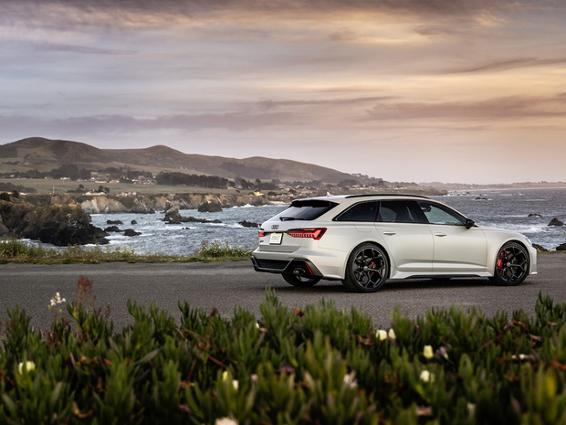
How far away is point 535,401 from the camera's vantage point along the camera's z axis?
2378 mm

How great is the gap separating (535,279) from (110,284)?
878 centimetres

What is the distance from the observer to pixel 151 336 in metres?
4.20

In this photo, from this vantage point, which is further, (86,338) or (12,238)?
(12,238)

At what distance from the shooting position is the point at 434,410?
277 cm

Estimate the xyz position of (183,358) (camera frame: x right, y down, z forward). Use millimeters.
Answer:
(-556, 813, 3685)

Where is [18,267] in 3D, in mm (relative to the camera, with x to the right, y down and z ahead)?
(-6813, 1413, 17100)

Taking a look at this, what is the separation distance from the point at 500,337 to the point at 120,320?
20.1 feet

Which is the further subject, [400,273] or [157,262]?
[157,262]

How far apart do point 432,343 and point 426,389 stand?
103cm

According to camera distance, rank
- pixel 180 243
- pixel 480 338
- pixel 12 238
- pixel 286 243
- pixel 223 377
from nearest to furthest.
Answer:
1. pixel 223 377
2. pixel 480 338
3. pixel 286 243
4. pixel 12 238
5. pixel 180 243

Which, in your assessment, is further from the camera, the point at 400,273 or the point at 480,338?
the point at 400,273

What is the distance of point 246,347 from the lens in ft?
12.0

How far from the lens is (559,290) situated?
11996 millimetres

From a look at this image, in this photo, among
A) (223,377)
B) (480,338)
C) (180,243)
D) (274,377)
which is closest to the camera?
(274,377)

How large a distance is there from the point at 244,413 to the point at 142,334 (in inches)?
62.2

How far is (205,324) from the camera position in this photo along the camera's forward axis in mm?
4581

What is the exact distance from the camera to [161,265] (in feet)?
57.6

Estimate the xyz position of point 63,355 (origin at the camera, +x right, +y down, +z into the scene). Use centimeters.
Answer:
(-125, 81, 378)

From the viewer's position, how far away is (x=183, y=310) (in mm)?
4856

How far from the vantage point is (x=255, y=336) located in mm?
3841

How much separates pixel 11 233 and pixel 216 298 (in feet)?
197

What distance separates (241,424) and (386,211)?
9940 mm
